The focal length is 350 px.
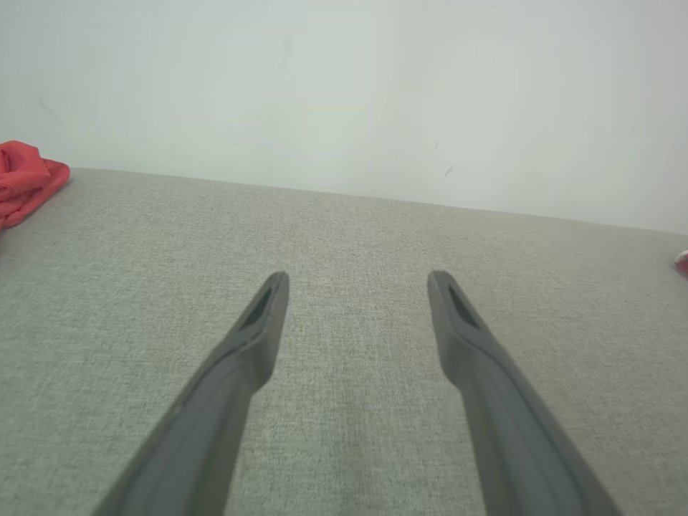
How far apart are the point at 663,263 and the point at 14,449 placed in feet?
1.822

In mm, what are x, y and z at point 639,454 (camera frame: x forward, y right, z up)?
(166, 158, -105)

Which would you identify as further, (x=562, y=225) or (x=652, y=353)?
(x=562, y=225)

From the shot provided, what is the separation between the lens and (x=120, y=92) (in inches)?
18.69

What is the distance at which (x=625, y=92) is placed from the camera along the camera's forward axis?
0.527 meters

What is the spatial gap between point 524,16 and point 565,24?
6.6cm

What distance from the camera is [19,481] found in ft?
0.411

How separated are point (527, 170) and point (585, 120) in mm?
116

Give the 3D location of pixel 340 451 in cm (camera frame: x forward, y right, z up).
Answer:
(15.0, -0.2, -8.7)

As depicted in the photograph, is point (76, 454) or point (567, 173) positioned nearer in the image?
point (76, 454)

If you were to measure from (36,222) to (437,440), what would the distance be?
0.326 metres

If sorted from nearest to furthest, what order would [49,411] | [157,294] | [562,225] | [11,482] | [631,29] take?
[11,482], [49,411], [157,294], [562,225], [631,29]

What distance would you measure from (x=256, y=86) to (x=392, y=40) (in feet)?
0.642

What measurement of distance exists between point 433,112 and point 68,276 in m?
0.495

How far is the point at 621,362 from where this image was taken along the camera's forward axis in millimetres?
216

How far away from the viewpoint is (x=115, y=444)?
14.1cm

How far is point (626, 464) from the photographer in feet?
0.528

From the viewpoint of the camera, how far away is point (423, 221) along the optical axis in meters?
0.362

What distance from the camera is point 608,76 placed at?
51.3cm

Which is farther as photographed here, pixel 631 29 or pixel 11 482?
pixel 631 29

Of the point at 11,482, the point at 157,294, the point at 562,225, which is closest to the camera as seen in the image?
the point at 11,482

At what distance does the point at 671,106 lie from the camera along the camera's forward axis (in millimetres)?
542

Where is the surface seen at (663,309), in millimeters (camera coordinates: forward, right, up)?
(277, 277, -45)
